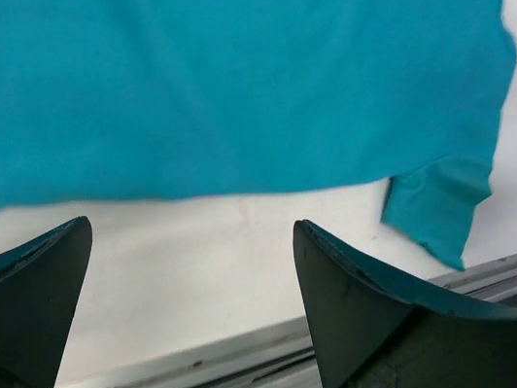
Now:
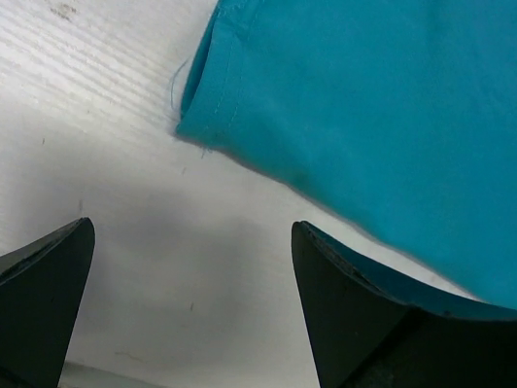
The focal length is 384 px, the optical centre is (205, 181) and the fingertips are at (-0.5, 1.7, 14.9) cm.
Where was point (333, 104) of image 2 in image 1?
[78, 127]
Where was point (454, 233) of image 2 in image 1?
[235, 162]
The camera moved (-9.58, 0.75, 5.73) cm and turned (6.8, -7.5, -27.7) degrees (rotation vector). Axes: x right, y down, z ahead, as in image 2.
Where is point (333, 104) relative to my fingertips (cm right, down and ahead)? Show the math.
In image 1: (78, 127)
Lens distortion: small
Corrected for the turn = (78, 127) rotated by (-6.8, 7.5, 27.7) degrees = (158, 133)
Disparity in x = 158 - 333 = -175 px
Pixels from centre = 158 - 205 = -47 px
Depth = (focal length · move right - pixels from centre · move ahead) / disparity = (384 · (-9.58) - (-47) · 5.73) / (-175) = (-3678.72 - (-269.31)) / (-175) = -3409.41 / (-175) = 19.5 cm
Right of the camera = (x - centre x) · depth / focal length = (333 - 205) · 19.5 / 384 = 6.5 cm
Down from the camera = (y - centre y) · depth / focal length = (104 - 181) · 19.5 / 384 = -3.9 cm
Offset = (right, down, depth) - fingertips = (6.5, -3.9, 19.5) - (-0.5, 1.7, 14.9) = (7.0, -5.6, 4.6) cm
Between the fingers? no
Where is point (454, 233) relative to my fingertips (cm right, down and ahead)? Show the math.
In image 1: (235, 162)
Lens distortion: small
Corrected for the turn = (235, 162) rotated by (-6.8, 7.5, 27.7) degrees = (279, 235)
Disparity in x = 279 - 454 = -175 px
Pixels from centre = 279 - 205 = 74 px
Depth = (focal length · move right - pixels from centre · move ahead) / disparity = (384 · (-9.58) - 74 · 5.73) / (-175) = (-3678.72 - 424.02) / (-175) = -4102.74 / (-175) = 23.4 cm
Right of the camera ≈ 15.4 cm
Down from the camera ≈ 3.2 cm
Offset = (right, down, depth) - fingertips = (15.4, 3.2, 23.4) - (-0.5, 1.7, 14.9) = (15.9, 1.5, 8.5) cm
Between the fingers? no
